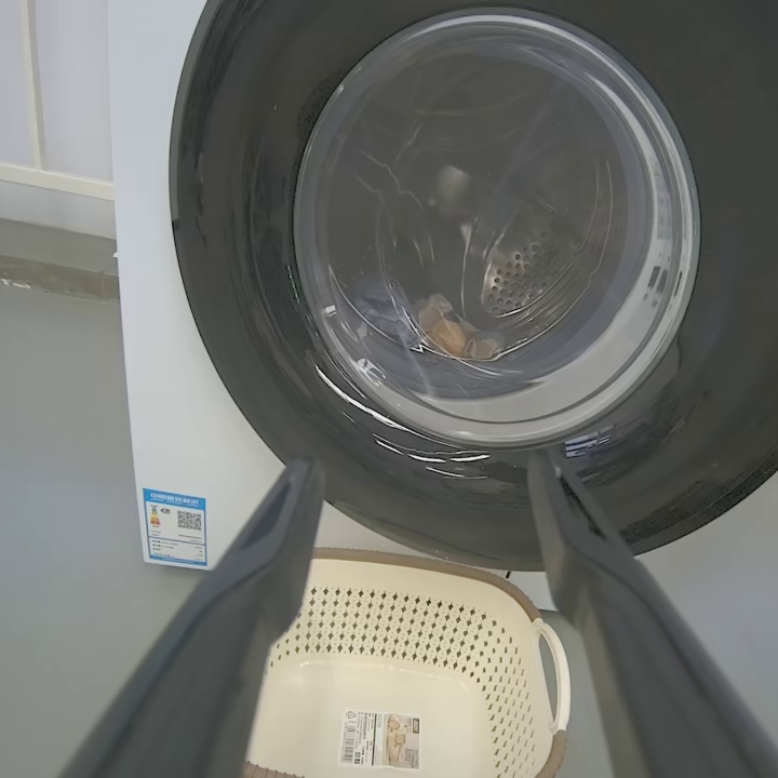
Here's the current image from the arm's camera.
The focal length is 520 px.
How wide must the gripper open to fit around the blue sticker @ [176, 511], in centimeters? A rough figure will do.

6

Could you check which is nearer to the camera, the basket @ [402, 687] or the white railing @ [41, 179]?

basket

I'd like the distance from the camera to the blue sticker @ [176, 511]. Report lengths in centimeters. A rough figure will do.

54

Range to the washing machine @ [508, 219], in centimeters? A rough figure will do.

44

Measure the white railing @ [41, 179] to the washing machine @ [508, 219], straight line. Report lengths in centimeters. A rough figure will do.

103

